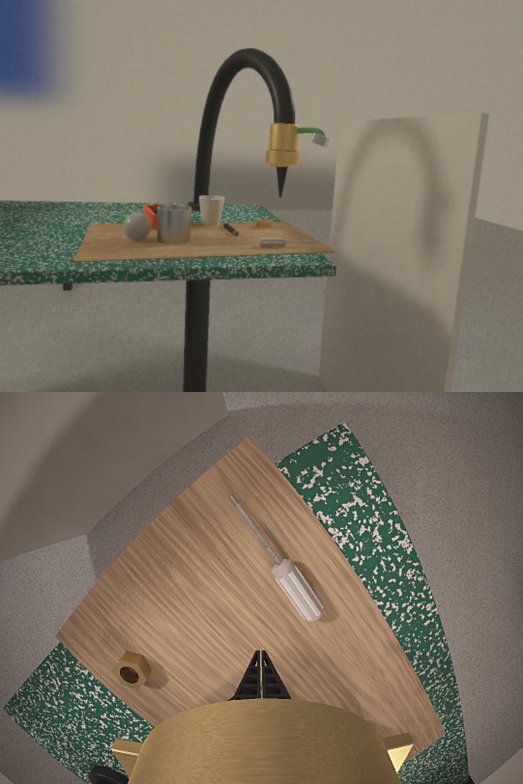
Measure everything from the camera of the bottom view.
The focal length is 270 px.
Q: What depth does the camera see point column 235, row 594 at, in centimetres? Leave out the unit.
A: 27.0
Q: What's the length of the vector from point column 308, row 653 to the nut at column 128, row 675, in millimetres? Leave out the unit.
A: 217
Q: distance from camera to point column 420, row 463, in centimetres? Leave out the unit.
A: 95.8
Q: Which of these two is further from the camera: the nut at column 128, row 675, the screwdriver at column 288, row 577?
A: nut
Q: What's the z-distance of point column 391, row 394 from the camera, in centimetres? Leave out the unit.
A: 85.6
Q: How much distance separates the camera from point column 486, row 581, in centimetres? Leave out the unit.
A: 116.4
